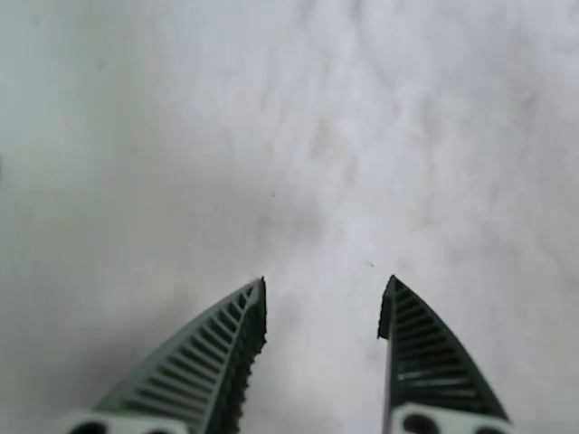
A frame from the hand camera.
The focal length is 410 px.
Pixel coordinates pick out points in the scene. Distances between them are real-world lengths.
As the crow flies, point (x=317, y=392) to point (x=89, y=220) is 105 mm.
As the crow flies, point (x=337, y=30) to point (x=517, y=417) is 149 mm.
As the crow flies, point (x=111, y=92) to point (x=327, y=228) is 91 mm.
